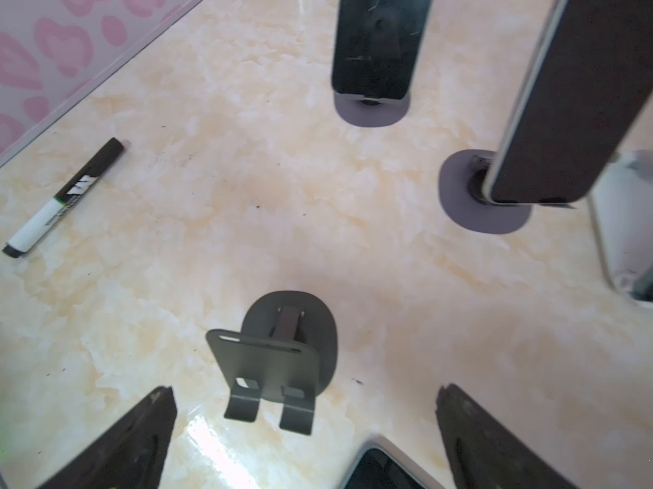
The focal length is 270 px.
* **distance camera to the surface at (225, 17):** 35 centimetres.
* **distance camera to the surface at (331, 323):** 23 centimetres.
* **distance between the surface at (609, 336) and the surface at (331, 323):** 22 centimetres.
